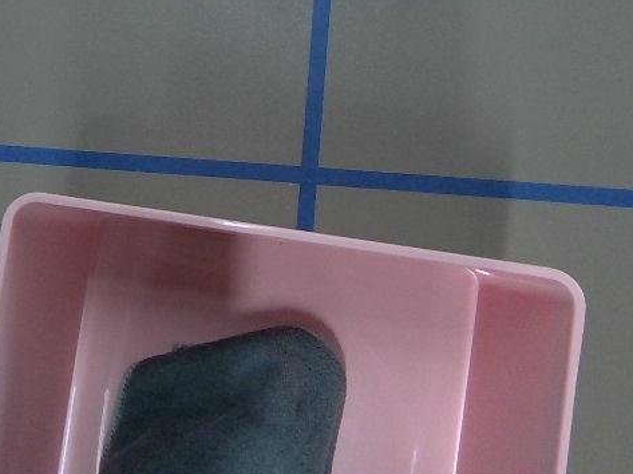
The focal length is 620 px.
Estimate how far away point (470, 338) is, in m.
0.348
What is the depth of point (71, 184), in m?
0.375
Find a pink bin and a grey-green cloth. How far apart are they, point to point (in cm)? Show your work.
Pink bin: pixel (459, 347), depth ≈ 34.8 cm
Grey-green cloth: pixel (242, 407), depth ≈ 31.6 cm
Difference across the image ≈ 12.4 cm
Depth difference = 34.8 − 31.6 = 3.2 cm
Total distance = √(difference across the image² + depth difference²) = √(12.4² + 3.2²) = 12.8 cm
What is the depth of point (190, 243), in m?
0.363
